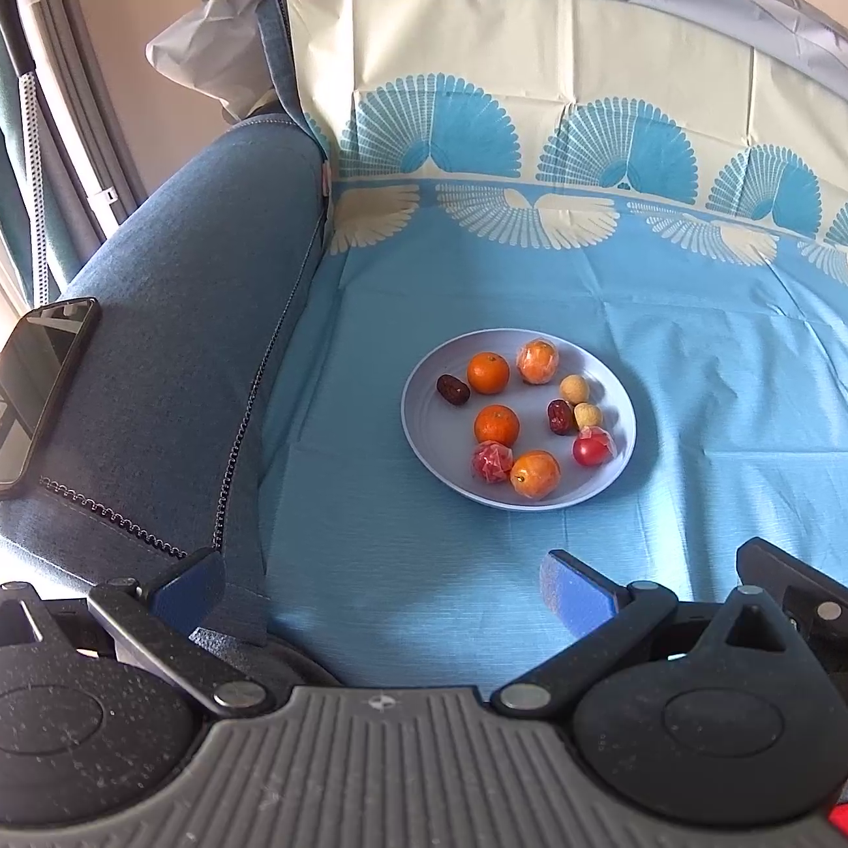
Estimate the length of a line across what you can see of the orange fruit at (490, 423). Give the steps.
Physical size ≈ 3.5 cm
Opposite edges: (474, 421), (519, 427)
Apparent size = √((519 - 474)² + (427 - 421)²) = 45 px
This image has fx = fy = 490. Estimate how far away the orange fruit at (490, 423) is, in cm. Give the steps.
Distance = focal length · physical size / apparent size = 490 · 3.5 / 45 = 38.1 cm
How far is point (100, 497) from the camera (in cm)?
22.6
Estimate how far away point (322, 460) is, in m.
0.372
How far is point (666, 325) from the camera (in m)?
0.450
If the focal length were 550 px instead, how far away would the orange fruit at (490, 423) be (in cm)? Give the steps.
Distance = focal length · physical size / apparent size = 550 · 3.5 / 45 = 42.8 cm
